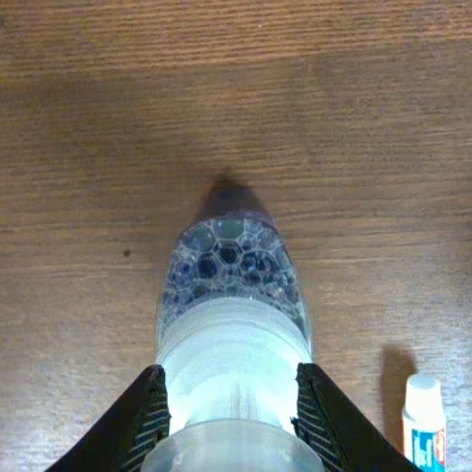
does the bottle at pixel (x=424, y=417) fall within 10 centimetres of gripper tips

no

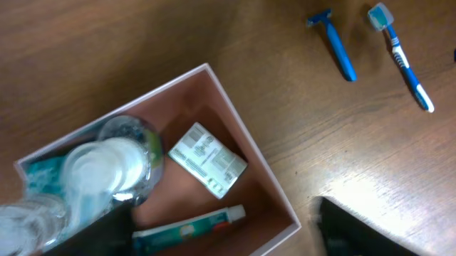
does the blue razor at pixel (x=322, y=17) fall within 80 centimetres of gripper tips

yes

